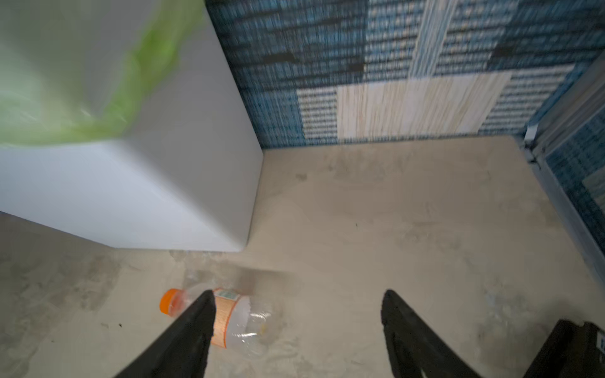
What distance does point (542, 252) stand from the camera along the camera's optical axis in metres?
0.278

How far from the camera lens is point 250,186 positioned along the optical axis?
36.7 centimetres

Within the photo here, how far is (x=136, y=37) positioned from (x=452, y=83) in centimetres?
40.0

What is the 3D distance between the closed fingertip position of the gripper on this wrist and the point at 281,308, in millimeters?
230

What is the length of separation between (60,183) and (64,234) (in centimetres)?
38.2

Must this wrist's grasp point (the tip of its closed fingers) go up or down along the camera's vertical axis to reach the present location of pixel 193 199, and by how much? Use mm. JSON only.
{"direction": "up", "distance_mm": 38}

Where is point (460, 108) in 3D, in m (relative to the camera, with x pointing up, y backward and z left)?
(0.124, -0.362, -0.275)

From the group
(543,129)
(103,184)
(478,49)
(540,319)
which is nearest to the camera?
(103,184)

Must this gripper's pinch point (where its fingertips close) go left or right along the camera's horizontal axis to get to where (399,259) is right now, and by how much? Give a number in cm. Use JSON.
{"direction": "right", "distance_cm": 14.3}

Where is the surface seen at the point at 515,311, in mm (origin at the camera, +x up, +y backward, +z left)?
(-139, -253, -256)

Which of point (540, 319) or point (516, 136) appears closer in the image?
point (540, 319)

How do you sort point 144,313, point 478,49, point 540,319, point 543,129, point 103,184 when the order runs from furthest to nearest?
point 543,129
point 144,313
point 478,49
point 540,319
point 103,184

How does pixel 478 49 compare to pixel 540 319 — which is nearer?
pixel 540 319

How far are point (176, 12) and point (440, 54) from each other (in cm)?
33.1

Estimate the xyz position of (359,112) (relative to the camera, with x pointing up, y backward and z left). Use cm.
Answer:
(12.7, -38.9, -11.0)

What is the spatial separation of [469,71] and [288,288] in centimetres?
40.1

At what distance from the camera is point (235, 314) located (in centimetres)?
25.8

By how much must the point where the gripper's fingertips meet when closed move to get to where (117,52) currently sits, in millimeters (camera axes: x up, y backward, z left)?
(130, -40, 114)

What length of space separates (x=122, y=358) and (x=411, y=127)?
575mm

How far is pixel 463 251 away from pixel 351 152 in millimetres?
226

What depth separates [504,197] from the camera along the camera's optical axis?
0.321m

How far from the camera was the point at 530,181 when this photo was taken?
32.7 centimetres

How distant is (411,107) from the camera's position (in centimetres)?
37.1

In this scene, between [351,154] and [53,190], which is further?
[351,154]

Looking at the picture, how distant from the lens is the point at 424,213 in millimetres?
330

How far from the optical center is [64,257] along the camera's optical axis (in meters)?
0.401

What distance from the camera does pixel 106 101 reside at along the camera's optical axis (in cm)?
13.1
